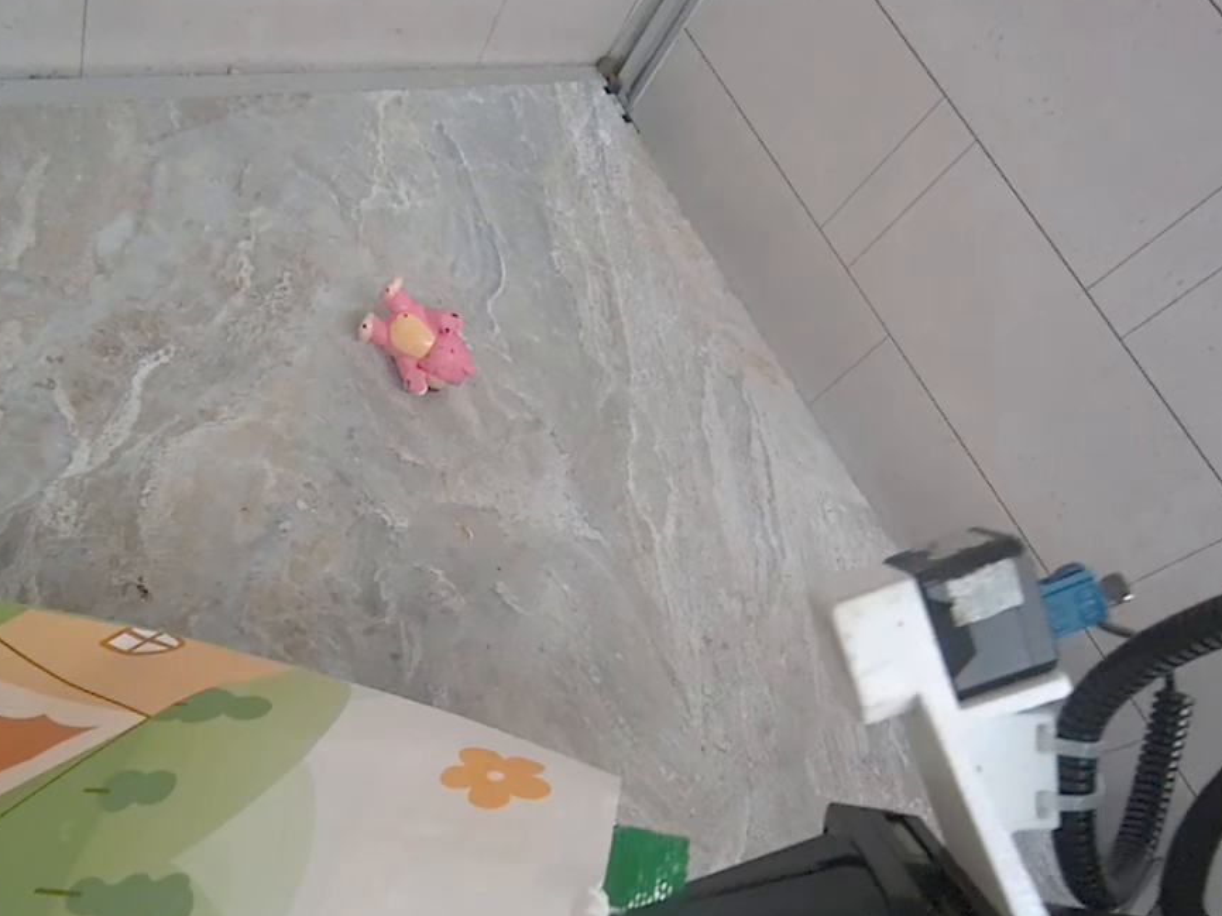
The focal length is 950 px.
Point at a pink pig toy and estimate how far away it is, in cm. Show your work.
Pixel: (425, 345)
Edges: (383, 299), (462, 383)
Size in pixels = √((462 − 383)² + (383 − 299)²) = 115 px
Actual size ≈ 6.6 cm
Depth = focal length × actual size ÷ size in pixels = 950 × 6.6 ÷ 115 = 54.5 cm
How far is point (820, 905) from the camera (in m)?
0.237
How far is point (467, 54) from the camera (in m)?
0.708
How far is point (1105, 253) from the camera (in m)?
0.608
